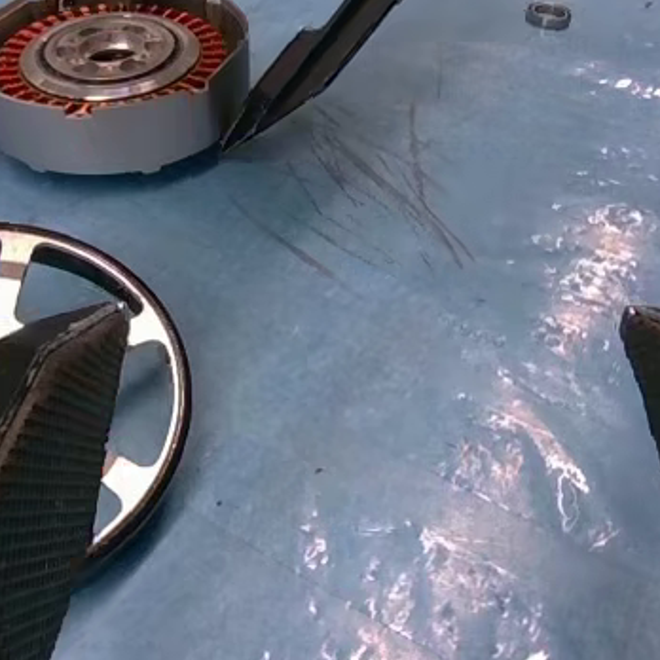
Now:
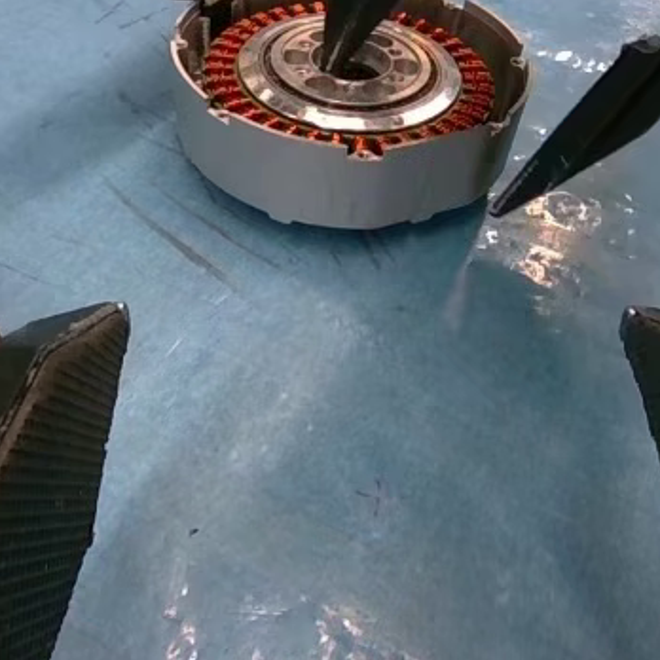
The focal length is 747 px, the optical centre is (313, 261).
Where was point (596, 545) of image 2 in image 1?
[648, 490]
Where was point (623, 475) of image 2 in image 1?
out of view
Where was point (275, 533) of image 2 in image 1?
[384, 473]
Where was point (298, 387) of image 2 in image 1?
[397, 363]
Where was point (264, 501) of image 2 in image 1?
[374, 449]
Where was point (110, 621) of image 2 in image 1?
[259, 531]
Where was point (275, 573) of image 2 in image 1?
[385, 502]
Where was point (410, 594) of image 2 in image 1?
[493, 522]
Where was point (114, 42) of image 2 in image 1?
hidden
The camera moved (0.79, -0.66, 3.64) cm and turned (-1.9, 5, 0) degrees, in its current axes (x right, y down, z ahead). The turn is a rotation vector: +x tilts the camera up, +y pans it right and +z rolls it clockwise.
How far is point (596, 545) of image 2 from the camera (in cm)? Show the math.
In image 1: (648, 490)
Lens distortion: small
With the camera's turn undone = (648, 490) rotated by (1.9, -5, 0) degrees = (570, 456)
Disparity in y = 456 − 545 = -89 px
Pixels from centre = 456 − 261 = 195 px
Depth = (focal length × move down − pixels from centre × move ahead) ÷ disparity = (747 × (-0.66) − 195 × 3.64) ÷ (-89) = (-493.02 − 709.8) ÷ (-89) = -1202.82 ÷ (-89) = 13.5 cm
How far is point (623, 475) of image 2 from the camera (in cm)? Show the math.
In image 1: out of view, so can't triangulate
Depth by eye ≈ 14.7 cm
